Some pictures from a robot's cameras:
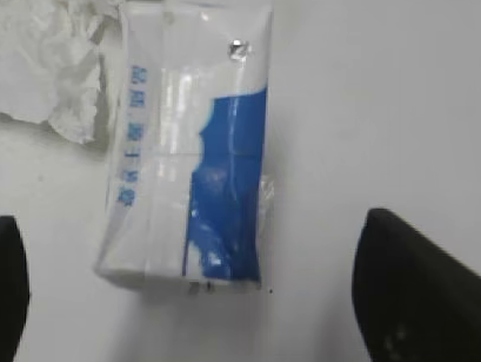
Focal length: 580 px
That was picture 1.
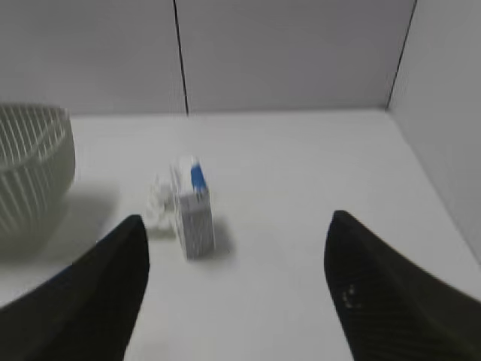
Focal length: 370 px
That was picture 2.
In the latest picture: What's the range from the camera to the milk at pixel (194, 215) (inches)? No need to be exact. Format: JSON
{"answer_in": 16}
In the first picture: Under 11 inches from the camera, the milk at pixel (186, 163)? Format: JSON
{"answer": true}
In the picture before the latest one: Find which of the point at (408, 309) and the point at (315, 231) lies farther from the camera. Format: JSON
{"answer": "point at (315, 231)"}
